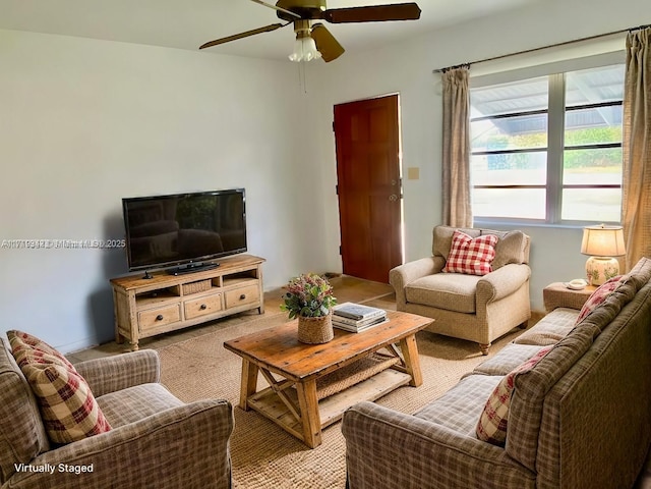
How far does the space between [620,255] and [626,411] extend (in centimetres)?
181

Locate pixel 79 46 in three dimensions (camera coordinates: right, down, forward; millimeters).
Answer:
(-2003, -1613, 3953)

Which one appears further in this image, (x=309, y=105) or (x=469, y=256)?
(x=309, y=105)

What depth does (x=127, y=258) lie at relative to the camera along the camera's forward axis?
406cm

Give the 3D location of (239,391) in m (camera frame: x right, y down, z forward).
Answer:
(-0.55, 0.94, 3.11)

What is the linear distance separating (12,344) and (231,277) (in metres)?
2.86

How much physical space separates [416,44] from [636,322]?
3635 millimetres

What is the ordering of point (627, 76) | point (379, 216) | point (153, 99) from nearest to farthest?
1. point (627, 76)
2. point (153, 99)
3. point (379, 216)

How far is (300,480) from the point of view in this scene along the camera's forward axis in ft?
7.22

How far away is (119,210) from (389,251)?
274 cm

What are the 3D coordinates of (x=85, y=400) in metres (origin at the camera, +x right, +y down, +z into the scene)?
(-0.80, 0.52, 1.62)

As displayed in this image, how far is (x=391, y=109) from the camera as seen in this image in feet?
16.4

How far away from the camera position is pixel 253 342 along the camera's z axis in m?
2.74

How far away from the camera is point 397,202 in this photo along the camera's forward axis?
5.13m

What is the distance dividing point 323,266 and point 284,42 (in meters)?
2.65

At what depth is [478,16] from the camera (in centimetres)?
408

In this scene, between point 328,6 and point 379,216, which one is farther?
point 379,216

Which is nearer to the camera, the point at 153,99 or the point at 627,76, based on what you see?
the point at 627,76

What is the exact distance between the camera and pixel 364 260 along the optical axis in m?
5.61

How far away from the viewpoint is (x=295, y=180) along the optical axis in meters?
5.61

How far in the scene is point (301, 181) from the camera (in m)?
5.67

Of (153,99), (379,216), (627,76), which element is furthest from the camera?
(379,216)

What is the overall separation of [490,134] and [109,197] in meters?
3.44
